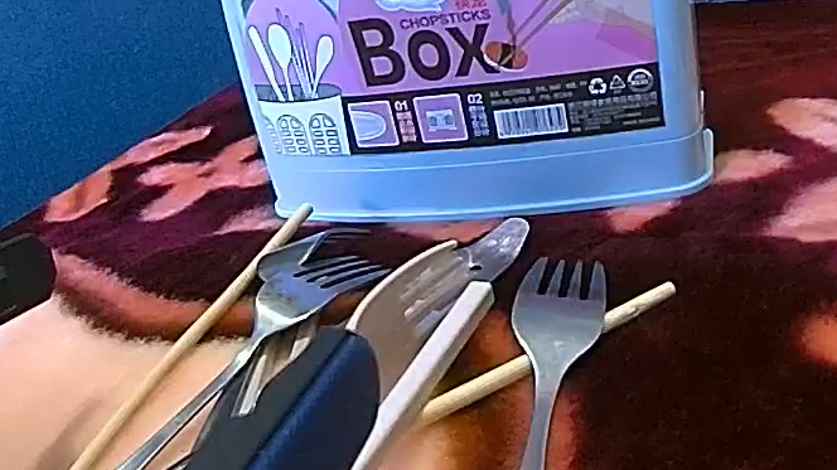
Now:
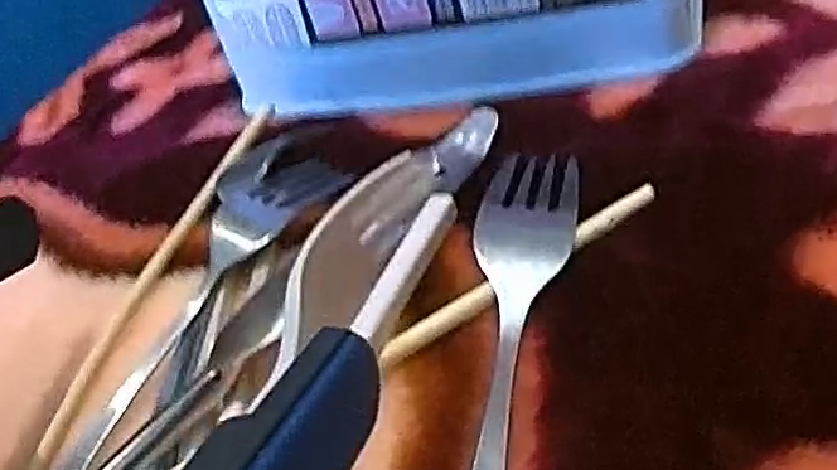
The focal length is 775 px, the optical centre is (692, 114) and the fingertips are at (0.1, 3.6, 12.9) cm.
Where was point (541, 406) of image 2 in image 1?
[573, 458]
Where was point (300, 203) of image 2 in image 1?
[341, 286]
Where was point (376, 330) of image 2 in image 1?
[416, 392]
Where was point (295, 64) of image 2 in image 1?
[333, 171]
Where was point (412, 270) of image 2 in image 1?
[453, 344]
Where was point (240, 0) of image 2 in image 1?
[286, 105]
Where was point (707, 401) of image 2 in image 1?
[725, 449]
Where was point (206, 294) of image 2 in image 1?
[246, 357]
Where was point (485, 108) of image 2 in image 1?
[516, 219]
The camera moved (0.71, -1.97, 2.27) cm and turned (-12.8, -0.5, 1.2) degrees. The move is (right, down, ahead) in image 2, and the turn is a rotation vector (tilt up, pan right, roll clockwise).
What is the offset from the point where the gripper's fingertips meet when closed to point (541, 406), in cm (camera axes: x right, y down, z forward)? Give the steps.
Match in image 1: (573, 458)
Lens distortion: noticeable, but triangulation still works here
Corrected for the turn = (573, 458) rotated by (12.8, 0.5, -1.2) degrees = (593, 268)
Disparity in y = 268 - 406 = -138 px
Pixels from centre = 268 - 114 = 154 px
Depth = (focal length * move down - pixels from centre * move ahead) / disparity = (775 * (-1.97) - 154 * 2.27) / (-138) = (-1526.75 - 349.58) / (-138) = -1876.33 / (-138) = 13.6 cm
Right of the camera ≈ -2.8 cm
Down from the camera ≈ 5.5 cm
Offset = (right, down, depth) - fingertips = (-2.8, 5.5, 13.6) - (0.1, 3.6, 12.9) = (-2.9, 1.9, 0.7) cm
Is that point where the fingertips would close? no
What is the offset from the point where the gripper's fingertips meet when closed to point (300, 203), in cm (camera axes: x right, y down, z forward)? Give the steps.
Match in image 1: (341, 286)
Lens distortion: too large to triangulate
Depth by eye ≈ 19.6 cm
Right of the camera ≈ -11.0 cm
Down from the camera ≈ 2.5 cm
Offset = (right, down, depth) - fingertips = (-11.0, 2.5, 19.6) - (0.1, 3.6, 12.9) = (-11.1, -1.1, 6.7) cm
Is that point where the fingertips would close? no
